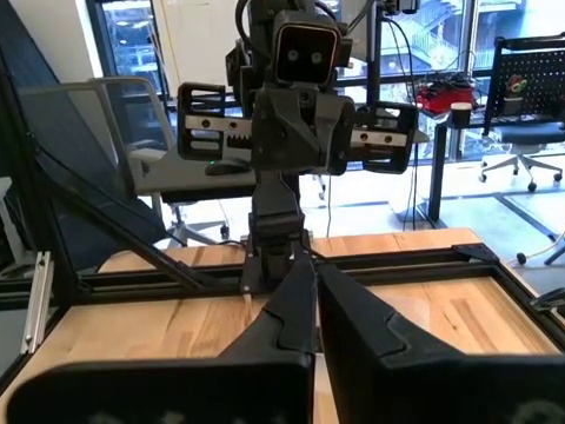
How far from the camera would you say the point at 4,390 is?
19.31 inches

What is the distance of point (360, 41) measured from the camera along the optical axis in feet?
3.151

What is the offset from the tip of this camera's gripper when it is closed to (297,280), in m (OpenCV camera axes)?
(-0.008, -0.002, -0.019)

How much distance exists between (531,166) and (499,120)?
1.545 meters

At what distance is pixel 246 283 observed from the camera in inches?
25.03

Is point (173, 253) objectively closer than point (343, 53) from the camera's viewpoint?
No

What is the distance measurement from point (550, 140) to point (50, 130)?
3.253m

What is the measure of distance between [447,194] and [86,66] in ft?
10.102

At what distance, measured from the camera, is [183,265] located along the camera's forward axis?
64.7cm

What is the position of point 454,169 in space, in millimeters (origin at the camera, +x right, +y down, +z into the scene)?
(1638, -408, 3591)

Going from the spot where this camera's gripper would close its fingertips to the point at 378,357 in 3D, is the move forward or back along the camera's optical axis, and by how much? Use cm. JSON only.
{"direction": "back", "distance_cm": 5.0}

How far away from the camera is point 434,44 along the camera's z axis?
129.54 inches

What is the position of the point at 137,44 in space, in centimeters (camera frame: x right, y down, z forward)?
(-120.4, -139.0, 315.3)

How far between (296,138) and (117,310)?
0.527 metres

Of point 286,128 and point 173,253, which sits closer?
point 286,128

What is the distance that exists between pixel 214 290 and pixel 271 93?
45.1 centimetres

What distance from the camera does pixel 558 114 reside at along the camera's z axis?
2.014m

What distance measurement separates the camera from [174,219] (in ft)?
7.463

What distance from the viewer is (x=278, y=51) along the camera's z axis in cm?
28.9

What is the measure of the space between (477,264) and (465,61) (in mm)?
3245

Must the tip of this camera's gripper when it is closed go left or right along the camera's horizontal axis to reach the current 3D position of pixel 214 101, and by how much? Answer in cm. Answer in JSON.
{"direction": "left", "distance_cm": 6.3}

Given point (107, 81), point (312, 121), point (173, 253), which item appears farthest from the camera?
point (107, 81)

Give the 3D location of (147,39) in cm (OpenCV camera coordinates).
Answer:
(-110.9, -141.9, 313.1)

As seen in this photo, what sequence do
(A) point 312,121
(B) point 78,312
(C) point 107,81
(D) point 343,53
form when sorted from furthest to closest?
(C) point 107,81 → (B) point 78,312 → (D) point 343,53 → (A) point 312,121

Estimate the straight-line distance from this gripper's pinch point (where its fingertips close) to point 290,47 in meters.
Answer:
0.228

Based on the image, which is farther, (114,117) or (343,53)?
(114,117)

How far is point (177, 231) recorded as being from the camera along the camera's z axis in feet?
7.202
